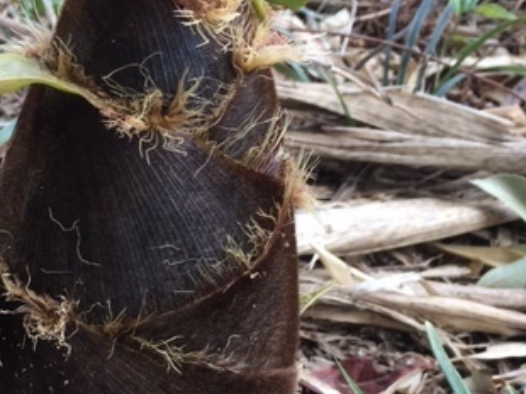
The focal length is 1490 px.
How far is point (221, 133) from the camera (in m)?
0.426
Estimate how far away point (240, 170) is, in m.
0.429
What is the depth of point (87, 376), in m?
0.438
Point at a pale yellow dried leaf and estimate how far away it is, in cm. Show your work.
Position in the image: (392, 223)
Opposite edges: (297, 231), (511, 213)
Size in pixels = sqrt((511 - 297)^2 + (231 - 213)^2) = 215 px
Actual size: about 9.4 cm
Depth = focal length * actual size / size in pixels = 1490 * 9.4 / 215 = 65.1 cm
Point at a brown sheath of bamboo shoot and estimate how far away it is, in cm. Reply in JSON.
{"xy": [141, 296], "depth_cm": 42.7}
